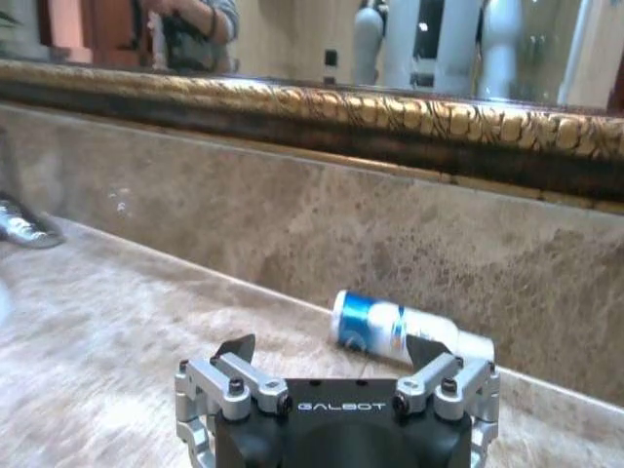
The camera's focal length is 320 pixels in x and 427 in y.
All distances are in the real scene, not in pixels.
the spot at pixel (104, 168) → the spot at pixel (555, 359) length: 56.6 cm
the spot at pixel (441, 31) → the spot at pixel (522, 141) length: 85.4 cm
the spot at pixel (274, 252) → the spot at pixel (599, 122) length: 30.3 cm
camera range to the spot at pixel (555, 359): 28.2 cm
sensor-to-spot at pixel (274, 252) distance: 37.1 cm
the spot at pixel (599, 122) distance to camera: 23.6 cm
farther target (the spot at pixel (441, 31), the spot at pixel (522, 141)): the spot at pixel (441, 31)
